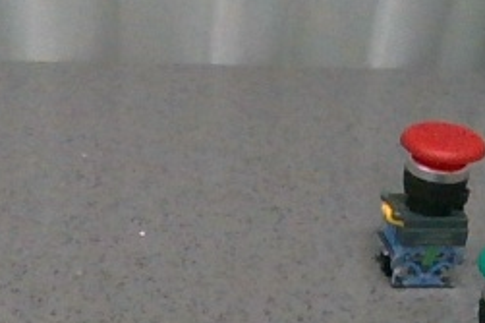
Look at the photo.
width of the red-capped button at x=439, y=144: 38 mm
